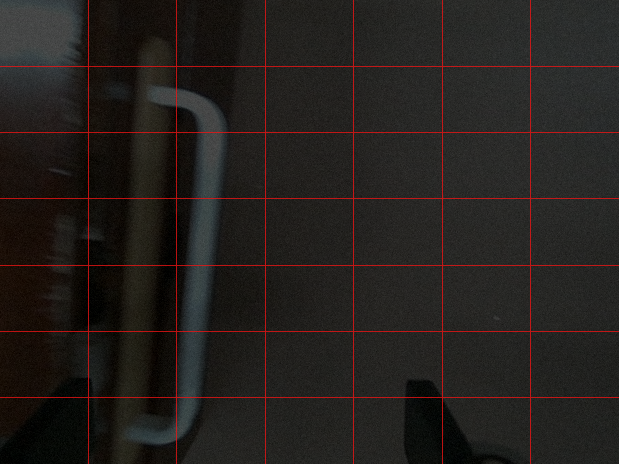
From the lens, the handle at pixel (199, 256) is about 233 mm away.
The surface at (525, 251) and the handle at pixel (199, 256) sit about 238 mm from each other.
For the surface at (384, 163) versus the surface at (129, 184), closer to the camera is the surface at (129, 184).
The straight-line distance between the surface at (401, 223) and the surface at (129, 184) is 212 mm.
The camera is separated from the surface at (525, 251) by 370 mm.
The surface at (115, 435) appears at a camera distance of 237 mm.
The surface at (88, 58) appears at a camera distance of 173 mm.
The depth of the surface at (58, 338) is 187 mm.
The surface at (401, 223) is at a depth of 376 mm.
